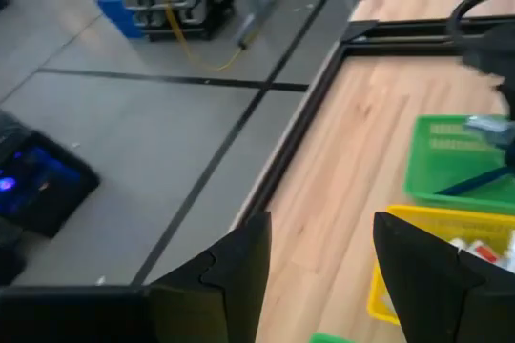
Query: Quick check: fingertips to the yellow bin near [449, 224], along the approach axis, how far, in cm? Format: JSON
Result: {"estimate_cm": 17.7}
